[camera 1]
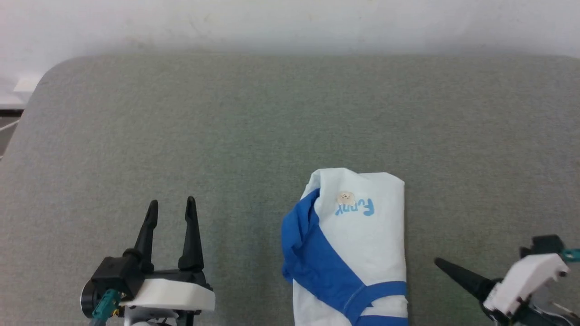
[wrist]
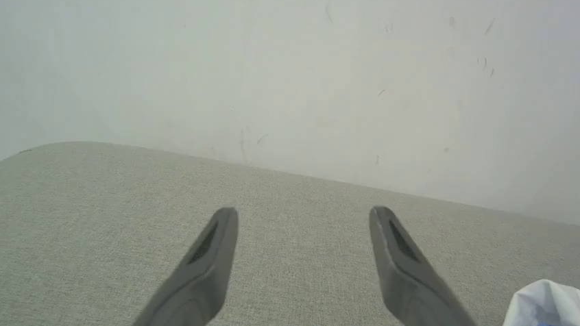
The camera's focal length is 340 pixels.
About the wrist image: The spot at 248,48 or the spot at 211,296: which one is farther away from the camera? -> The spot at 248,48.
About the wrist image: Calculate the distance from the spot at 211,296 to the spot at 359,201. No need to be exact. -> The distance is about 38 centimetres.
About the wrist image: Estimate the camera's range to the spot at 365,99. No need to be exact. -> It's about 60 centimetres away.
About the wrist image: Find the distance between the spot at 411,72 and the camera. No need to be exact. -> Its depth is about 57 centimetres.
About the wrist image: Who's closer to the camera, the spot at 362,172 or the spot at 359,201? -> The closer one is the spot at 359,201.
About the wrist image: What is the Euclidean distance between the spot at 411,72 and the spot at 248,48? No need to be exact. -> I'd say 28 centimetres.
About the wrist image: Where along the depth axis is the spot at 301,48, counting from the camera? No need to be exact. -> It's about 56 centimetres away.
